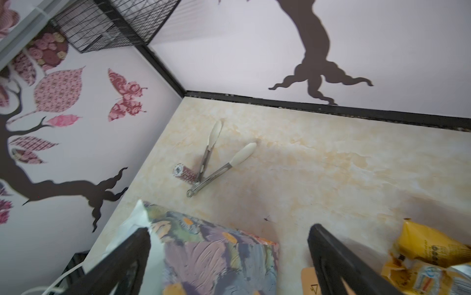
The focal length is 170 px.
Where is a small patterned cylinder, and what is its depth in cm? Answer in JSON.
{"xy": [184, 173], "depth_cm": 47.8}
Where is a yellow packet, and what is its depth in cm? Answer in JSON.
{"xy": [421, 243], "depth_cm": 23.8}
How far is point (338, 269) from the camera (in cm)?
7.2
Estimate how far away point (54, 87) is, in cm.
48.9
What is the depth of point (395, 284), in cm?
23.2
